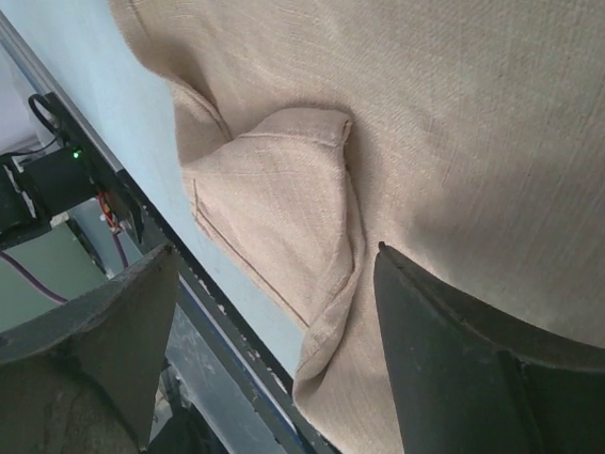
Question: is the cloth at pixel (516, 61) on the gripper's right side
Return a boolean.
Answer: true

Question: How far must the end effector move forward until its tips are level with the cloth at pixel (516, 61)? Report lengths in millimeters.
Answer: 5

